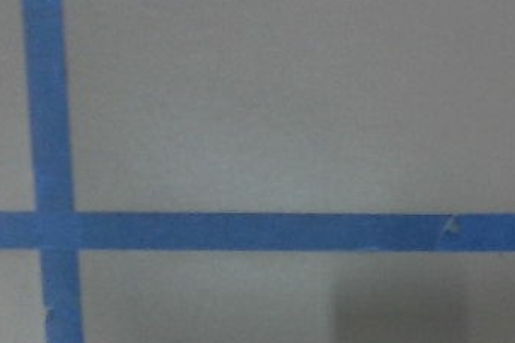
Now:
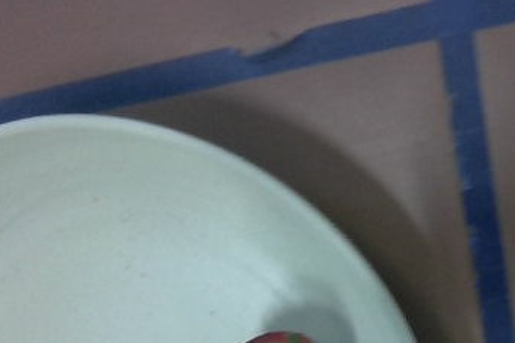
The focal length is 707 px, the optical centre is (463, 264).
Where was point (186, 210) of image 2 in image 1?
out of view
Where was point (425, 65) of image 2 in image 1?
[20, 272]
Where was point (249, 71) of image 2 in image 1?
out of view
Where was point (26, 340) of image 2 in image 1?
out of view
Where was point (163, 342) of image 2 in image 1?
out of view
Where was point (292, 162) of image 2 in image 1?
out of view
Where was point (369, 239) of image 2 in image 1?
out of view
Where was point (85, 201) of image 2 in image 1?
out of view
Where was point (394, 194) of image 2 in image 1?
out of view
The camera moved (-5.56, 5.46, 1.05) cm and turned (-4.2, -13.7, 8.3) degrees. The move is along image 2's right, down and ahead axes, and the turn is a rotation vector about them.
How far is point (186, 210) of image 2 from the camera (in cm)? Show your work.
In image 1: out of view, so can't triangulate
Depth ≈ 20.7 cm
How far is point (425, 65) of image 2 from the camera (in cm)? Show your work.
In image 1: (20, 272)
Lens distortion: small
Corrected for the turn = (20, 272) rotated by (4.2, 13.7, -8.3) degrees = (230, 268)
Disparity in y = 268 − 65 = 203 px
Pixels from centre = 268 − 264 = 4 px
Depth = (focal length × move down − pixels from centre × move ahead) / disparity = (707 × 5.46 − 4 × 1.05) / 203 = (3860.22 − 4.2) / 203 = 3856.02 / 203 = 19.0 cm
